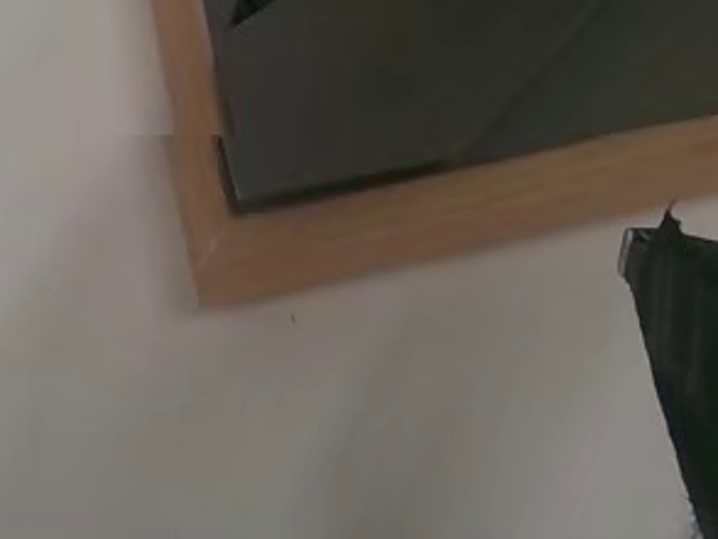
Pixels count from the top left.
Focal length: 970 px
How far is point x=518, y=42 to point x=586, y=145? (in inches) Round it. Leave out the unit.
1
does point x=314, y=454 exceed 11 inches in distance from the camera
no
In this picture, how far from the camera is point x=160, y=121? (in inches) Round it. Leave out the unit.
8
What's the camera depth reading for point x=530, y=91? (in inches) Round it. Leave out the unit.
7
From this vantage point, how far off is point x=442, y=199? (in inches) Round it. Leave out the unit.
7
